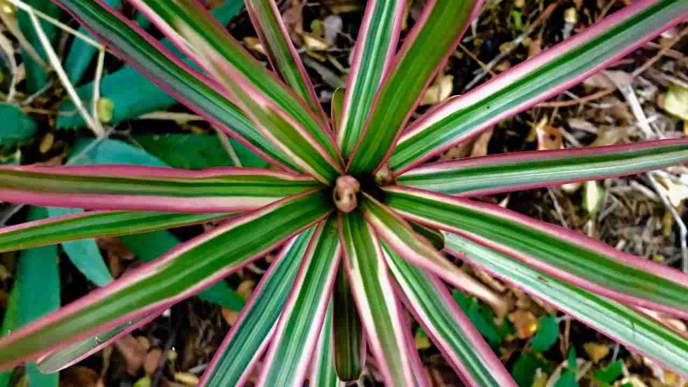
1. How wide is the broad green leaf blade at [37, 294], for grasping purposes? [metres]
approximately 0.038m
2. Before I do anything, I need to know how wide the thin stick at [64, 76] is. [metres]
approximately 0.006m
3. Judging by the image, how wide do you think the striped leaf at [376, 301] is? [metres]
approximately 0.022m
